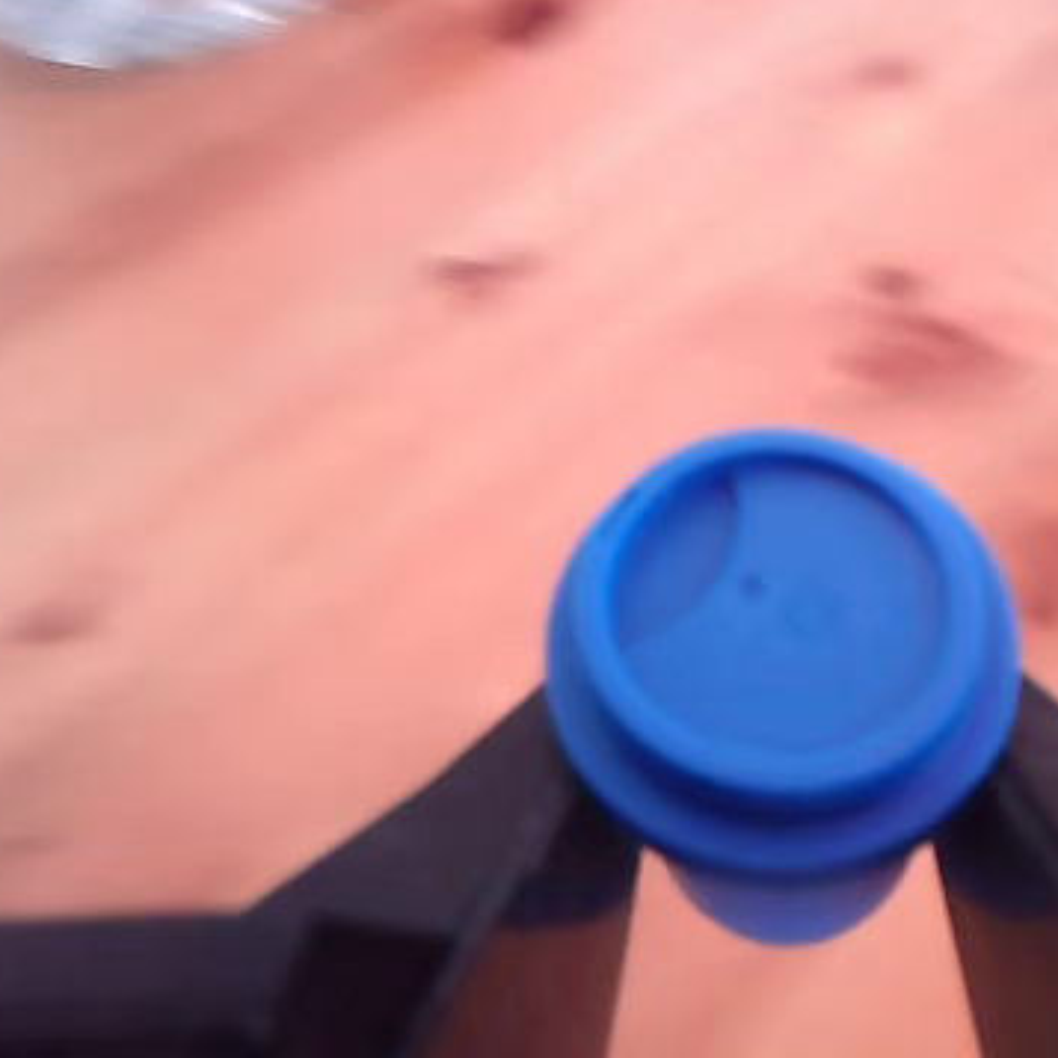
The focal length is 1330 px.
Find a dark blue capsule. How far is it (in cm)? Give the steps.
Location: (783, 635)
Edges: (627, 823), (947, 502)
Size in pixels = √((947 − 627)² + (823 − 502)²) = 453 px
True size ≈ 3.4 cm
Distance from the camera = focal length × true size / size in pixels = 1330 × 3.4 / 453 = 10.0 cm
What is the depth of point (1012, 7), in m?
0.489
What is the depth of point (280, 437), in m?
0.362
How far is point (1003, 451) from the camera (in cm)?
34.4
